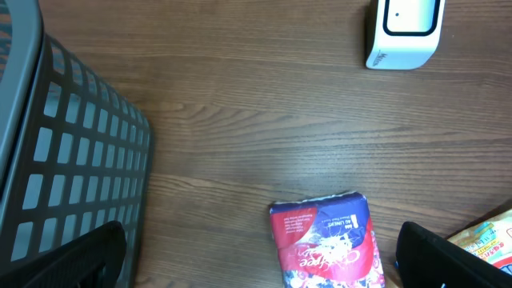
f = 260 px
how much do we shift the wrist sideways to center the fingers on the snack bag near (322, 227)
Measure in mm. Answer: right 88 mm
Give me the depth of the snack bag near (322, 227). Measure in mm. Answer: 344 mm
